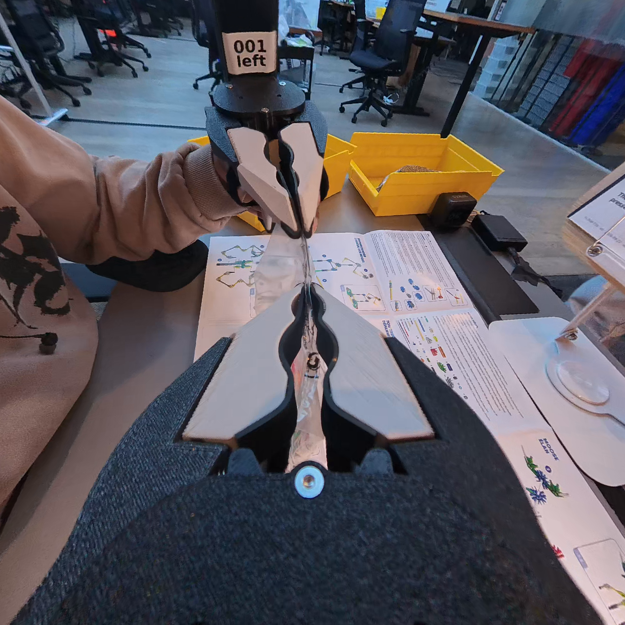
- distance from camera to the point at 560,197, in m? Answer in a sentence.
- The distance from the camera to the point at 560,197 comes out to 2.399 m.
- 0.08 m: is the point at 462,604 farther than that from the camera? True or false?
- false
- What is the direct line distance between the point at 427,326 and the point at 523,2, in m? Use a full sentence.
- The Euclidean distance from the point at 427,326 to the point at 523,2 measures 6.453 m.
- Which is farther out, the point at 523,2 or the point at 427,326? Use a full sentence.
- Between the point at 427,326 and the point at 523,2, the one that lies farther from the camera is the point at 523,2.
- Guess how far the point at 521,113 is from the lens. (in m) Use a full sentence.
- Looking through the camera, the point at 521,113 is about 4.115 m away.
- Checking: how far is the point at 462,604 from the point at 18,526, in m? Use a full sentence.
- Between the point at 462,604 and the point at 18,526, the distance is 0.359 m.
- How far does the point at 248,277 lie from the point of view of this shot, in m? Tell me briefly.
- The point at 248,277 sits 0.430 m from the camera.
